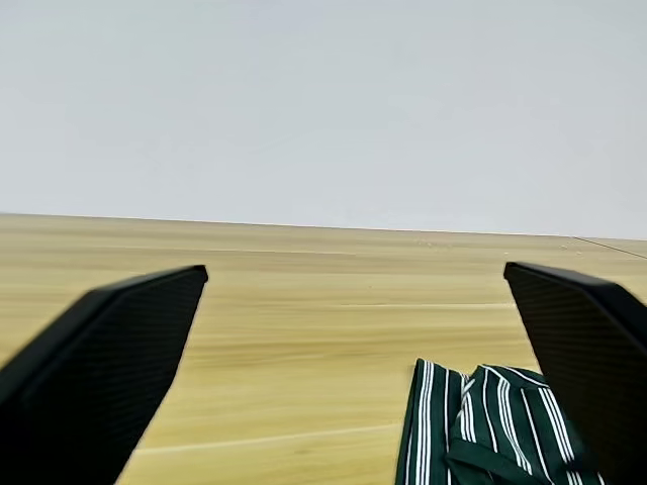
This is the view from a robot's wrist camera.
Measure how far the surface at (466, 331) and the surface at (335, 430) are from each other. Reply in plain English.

I get 0.23 m.

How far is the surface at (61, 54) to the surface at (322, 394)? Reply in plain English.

It comes to 0.74 m.

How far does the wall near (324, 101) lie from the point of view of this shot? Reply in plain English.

The wall near (324, 101) sits about 0.64 m away.

